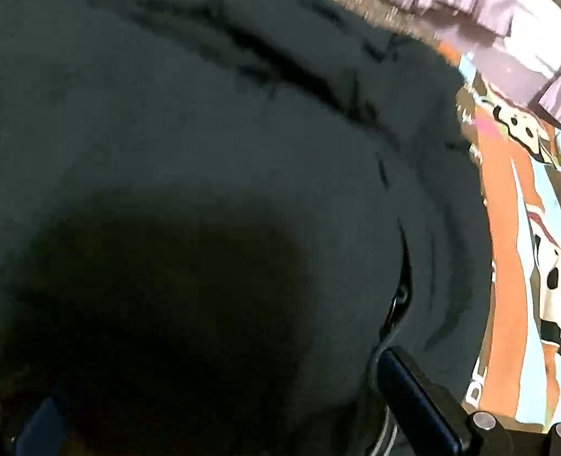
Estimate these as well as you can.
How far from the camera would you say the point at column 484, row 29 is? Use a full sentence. From the viewpoint of this photo, the point at column 484, row 29 is 80.3 cm away.
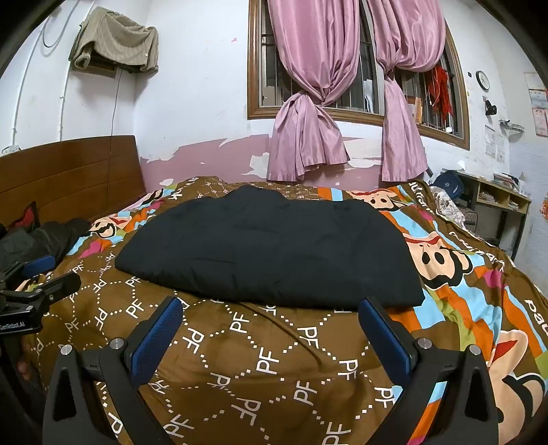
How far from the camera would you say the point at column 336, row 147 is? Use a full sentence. From the viewpoint of this photo, the point at column 336, row 147 is 108.3 cm away.
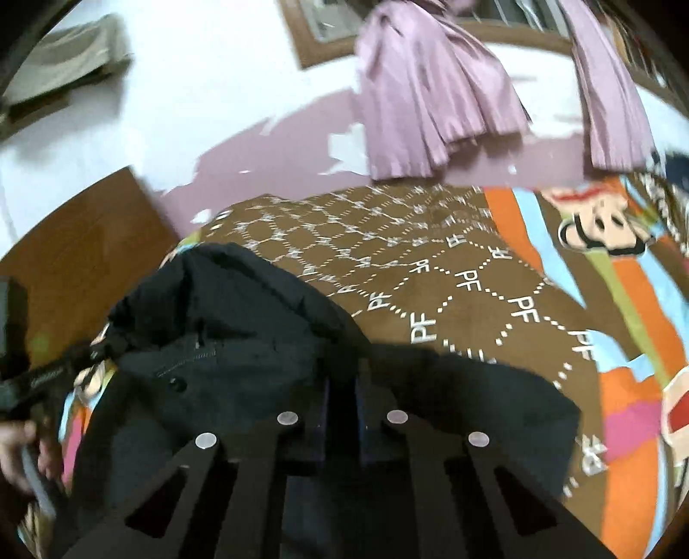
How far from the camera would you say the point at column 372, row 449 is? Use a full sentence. From the viewpoint of this photo, the point at column 372, row 449 is 6.7 cm away.
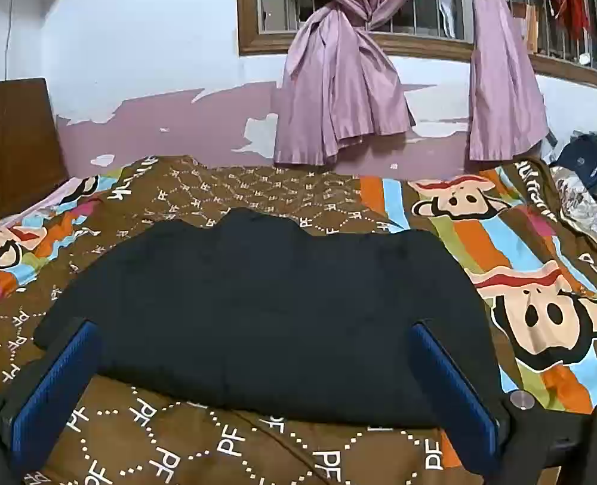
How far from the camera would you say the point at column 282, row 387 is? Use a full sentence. From the viewpoint of this photo, the point at column 282, row 387 is 30.7 cm away.
